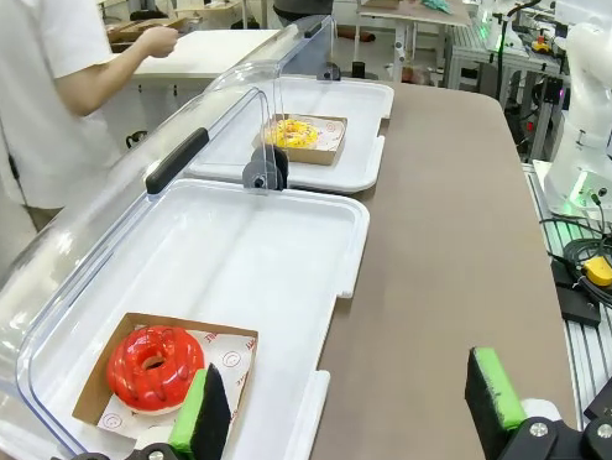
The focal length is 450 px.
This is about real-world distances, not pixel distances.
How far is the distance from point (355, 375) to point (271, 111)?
370 millimetres

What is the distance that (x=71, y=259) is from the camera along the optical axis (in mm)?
273

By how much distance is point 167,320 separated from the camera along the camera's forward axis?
42.3cm

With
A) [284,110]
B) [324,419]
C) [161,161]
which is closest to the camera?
[161,161]

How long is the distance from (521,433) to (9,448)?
413 millimetres

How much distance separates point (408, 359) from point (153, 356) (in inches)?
9.75

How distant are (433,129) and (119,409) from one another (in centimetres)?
74.0

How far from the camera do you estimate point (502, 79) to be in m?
2.322

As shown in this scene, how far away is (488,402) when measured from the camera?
105 millimetres

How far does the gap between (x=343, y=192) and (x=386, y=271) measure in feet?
0.554

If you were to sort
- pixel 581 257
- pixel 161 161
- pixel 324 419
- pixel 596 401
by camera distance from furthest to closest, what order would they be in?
pixel 581 257, pixel 596 401, pixel 324 419, pixel 161 161

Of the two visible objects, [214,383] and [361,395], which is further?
[361,395]

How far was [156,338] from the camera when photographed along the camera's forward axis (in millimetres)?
400

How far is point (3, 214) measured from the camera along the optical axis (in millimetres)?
2191

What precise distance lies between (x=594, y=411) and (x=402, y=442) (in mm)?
347

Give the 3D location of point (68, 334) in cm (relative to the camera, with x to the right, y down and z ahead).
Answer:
(-26.1, 11.4, 43.7)

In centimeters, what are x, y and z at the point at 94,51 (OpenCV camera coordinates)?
(-37.1, -31.5, 68.6)

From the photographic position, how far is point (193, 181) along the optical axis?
25.76 inches

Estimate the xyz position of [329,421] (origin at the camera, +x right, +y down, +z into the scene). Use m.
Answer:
(0.021, 0.170, 0.375)

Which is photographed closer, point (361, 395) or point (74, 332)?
point (361, 395)

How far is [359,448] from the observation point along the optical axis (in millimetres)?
353

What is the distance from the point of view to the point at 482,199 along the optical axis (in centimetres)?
65.6

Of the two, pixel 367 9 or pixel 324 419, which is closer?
pixel 324 419
